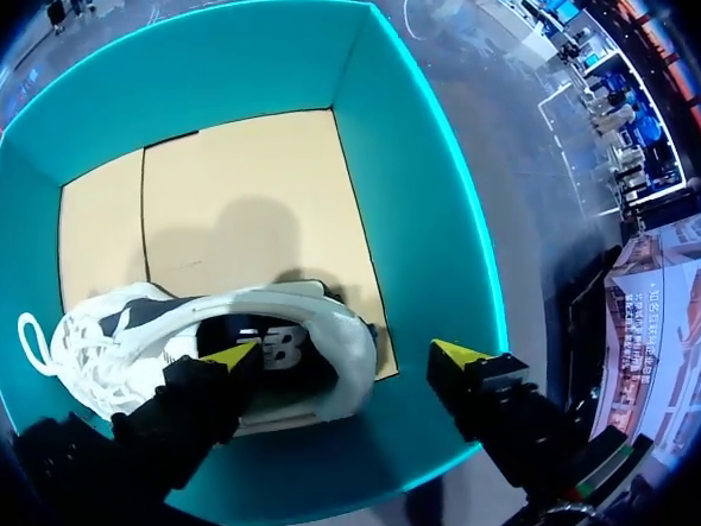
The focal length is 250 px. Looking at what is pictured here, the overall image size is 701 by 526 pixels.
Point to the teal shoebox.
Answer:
[420,213]

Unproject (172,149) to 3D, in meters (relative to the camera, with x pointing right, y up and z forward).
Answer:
(-0.179, 0.113, 0.188)

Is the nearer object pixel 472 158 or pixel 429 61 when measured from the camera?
pixel 472 158

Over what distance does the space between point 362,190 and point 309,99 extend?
113 mm

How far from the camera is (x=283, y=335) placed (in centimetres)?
15.5

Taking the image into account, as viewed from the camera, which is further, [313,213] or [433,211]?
[313,213]

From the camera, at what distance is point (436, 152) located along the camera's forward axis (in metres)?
0.12

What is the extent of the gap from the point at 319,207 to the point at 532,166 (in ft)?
6.73

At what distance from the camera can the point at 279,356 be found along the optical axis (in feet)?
0.50

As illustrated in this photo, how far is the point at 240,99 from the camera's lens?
0.592 ft

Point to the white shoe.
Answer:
(109,349)

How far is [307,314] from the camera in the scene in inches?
4.24

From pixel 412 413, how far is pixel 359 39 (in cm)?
28.4

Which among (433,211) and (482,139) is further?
(482,139)

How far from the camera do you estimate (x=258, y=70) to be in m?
0.15

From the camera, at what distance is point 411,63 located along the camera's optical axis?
110 millimetres

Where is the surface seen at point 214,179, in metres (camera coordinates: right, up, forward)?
(-0.126, 0.076, 0.200)

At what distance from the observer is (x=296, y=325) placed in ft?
0.52

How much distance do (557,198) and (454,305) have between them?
229.0 centimetres
